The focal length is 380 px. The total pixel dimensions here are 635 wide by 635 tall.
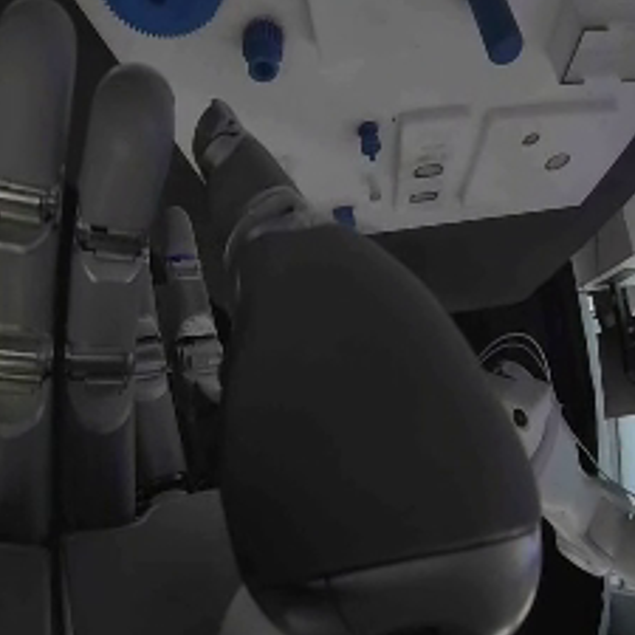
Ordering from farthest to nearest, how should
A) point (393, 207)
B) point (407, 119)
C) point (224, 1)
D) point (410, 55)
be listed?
point (393, 207)
point (407, 119)
point (410, 55)
point (224, 1)

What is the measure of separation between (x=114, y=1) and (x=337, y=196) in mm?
231

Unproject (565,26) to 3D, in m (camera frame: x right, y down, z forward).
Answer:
(0.144, -0.122, 0.165)

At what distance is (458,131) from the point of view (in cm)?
25.1

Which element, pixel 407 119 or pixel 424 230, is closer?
pixel 407 119

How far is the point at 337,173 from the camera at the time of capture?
0.981 ft

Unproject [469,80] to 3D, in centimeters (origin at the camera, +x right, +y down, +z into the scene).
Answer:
(10.1, -11.6, 21.5)

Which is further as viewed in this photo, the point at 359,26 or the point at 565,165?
the point at 565,165

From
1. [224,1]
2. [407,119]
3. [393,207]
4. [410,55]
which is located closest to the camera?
[224,1]

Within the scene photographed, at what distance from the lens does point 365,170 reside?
0.30 meters

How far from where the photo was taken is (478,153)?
275 mm

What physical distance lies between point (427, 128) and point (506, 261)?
334 mm

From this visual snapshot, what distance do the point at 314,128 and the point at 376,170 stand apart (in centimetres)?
7.2

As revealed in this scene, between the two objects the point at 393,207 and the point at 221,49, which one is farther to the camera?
the point at 393,207

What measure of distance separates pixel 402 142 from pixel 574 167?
178 mm

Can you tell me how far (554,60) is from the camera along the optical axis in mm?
186

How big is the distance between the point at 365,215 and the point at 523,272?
346mm

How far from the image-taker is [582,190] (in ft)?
1.11

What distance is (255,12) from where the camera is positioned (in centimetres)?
16.3

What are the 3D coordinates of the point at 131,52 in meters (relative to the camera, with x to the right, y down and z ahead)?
(-0.100, -0.117, 0.170)

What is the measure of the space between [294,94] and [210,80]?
0.05m

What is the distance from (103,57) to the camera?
174mm

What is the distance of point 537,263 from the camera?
21.14 inches
